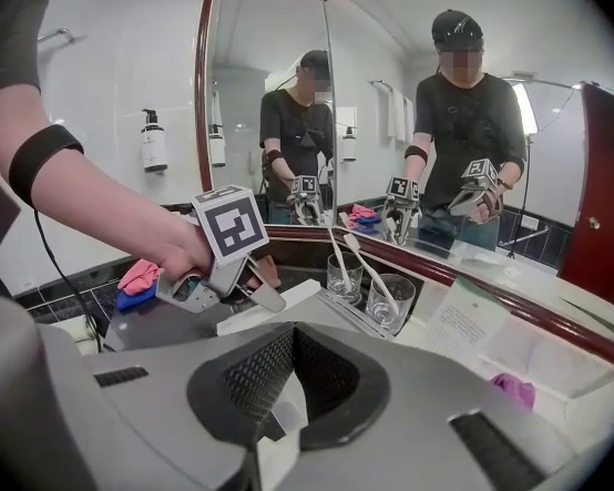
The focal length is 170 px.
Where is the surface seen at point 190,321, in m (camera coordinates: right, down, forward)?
(-0.250, 0.170, 0.297)

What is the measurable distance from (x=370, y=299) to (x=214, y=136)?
1.888 ft

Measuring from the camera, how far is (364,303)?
0.358m

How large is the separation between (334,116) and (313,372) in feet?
1.413

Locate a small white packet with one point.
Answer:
(269, 451)

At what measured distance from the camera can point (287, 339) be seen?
0.311 ft

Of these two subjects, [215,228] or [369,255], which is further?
[369,255]

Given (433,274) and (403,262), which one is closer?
(433,274)

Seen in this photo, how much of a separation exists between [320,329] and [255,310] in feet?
0.684

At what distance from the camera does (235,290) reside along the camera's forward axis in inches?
8.14

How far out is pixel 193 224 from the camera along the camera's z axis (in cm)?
15.7

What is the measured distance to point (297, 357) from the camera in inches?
3.94

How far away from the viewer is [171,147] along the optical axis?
33.4 centimetres

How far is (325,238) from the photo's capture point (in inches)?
16.98

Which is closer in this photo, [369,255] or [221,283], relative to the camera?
[221,283]

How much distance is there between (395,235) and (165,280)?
0.449 meters

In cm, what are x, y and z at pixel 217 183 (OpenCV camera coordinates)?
(-27.3, -18.9, 44.9)

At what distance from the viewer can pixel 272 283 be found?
0.407m

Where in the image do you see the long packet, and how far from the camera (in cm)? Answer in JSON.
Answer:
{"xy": [297, 295], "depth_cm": 31.5}
